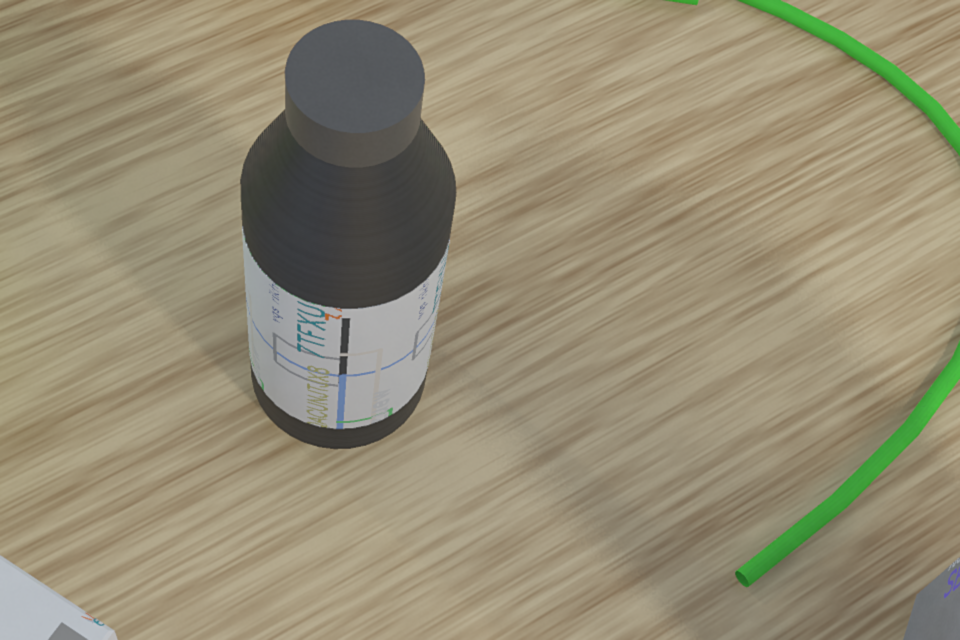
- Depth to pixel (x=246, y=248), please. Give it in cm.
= 37.4
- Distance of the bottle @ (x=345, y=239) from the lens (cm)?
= 34.8
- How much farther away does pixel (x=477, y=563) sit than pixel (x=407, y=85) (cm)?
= 10.2
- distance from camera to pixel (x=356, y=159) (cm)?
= 33.0
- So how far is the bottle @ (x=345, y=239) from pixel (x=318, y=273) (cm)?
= 1.2
